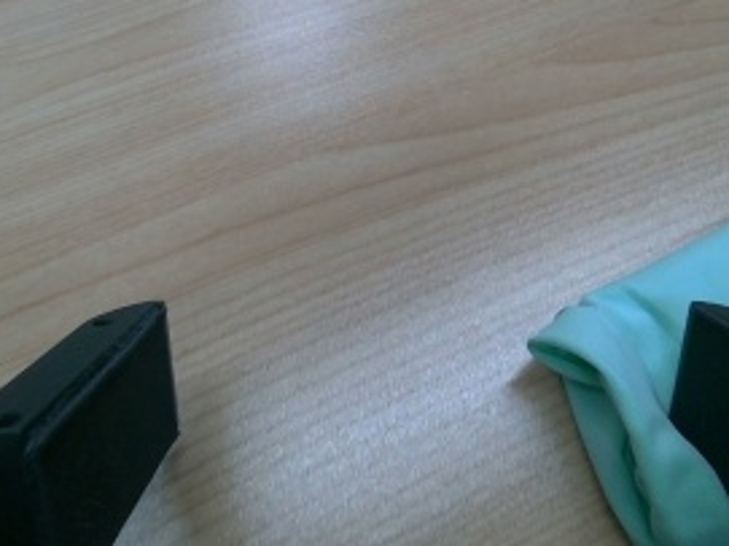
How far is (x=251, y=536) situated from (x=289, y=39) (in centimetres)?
12.1

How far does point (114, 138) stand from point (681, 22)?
14.5cm

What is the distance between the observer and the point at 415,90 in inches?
5.62

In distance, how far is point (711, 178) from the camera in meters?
0.125

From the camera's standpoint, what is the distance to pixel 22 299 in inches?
4.70

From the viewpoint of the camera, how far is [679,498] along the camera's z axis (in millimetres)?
77

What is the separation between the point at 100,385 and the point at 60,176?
84 millimetres

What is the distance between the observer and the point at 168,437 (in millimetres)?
96

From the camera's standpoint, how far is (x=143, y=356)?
8.0cm

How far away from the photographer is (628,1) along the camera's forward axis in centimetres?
15.5

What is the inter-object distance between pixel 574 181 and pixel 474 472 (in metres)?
0.067

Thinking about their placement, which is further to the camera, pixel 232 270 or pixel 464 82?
pixel 464 82

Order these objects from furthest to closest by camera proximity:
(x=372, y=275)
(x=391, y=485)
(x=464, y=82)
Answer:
(x=464, y=82), (x=372, y=275), (x=391, y=485)

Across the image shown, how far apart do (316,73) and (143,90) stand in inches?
1.70

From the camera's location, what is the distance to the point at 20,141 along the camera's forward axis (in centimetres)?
14.2

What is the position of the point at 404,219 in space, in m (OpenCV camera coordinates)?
(0.009, -0.011, 0.124)

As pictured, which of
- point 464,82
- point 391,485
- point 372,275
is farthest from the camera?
point 464,82

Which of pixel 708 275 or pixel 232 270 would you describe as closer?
pixel 708 275

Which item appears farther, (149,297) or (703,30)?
(703,30)

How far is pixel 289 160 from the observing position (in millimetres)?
134

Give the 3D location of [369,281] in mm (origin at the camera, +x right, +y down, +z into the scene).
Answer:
(1, 2, 117)

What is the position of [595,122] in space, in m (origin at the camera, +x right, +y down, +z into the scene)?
(0.053, -0.035, 0.135)

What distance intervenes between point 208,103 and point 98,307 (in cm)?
5.8
